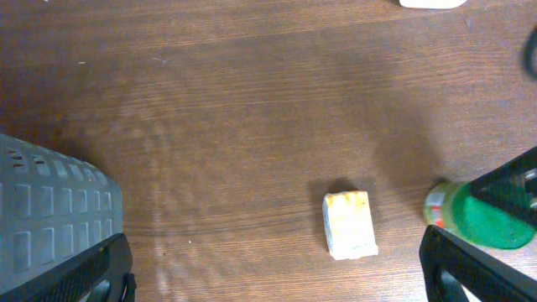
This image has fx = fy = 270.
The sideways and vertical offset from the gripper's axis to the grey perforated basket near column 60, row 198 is 18.5 centimeters to the left and 7.1 centimeters down.
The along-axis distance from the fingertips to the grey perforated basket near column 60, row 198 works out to 12.6 centimeters.
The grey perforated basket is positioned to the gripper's left.
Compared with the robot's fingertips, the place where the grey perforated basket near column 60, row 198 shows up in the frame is higher.
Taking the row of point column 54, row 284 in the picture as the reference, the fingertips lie above it.
